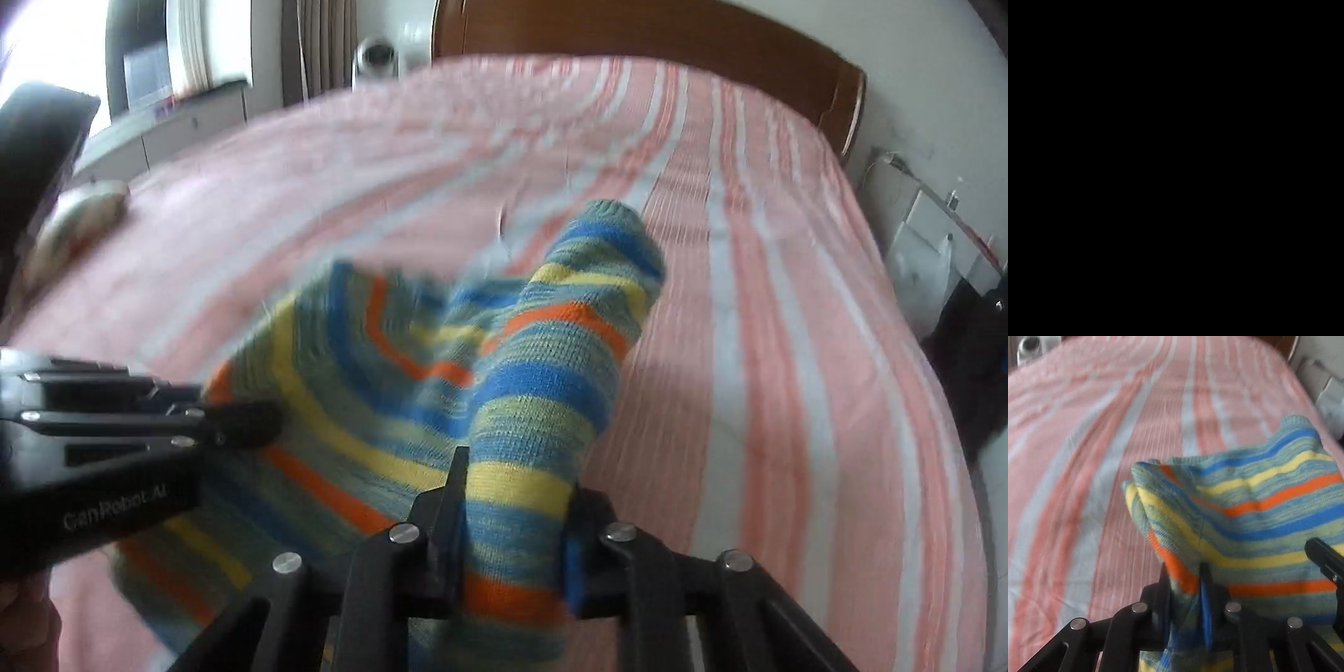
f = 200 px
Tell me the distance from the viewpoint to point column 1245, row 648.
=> 5.0 cm.
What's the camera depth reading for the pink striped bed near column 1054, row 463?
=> 23.7 cm.
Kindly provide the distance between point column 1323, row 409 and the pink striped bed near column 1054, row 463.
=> 155.3 cm.
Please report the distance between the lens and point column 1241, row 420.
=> 42.0 cm.
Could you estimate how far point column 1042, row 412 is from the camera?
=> 33.1 cm.
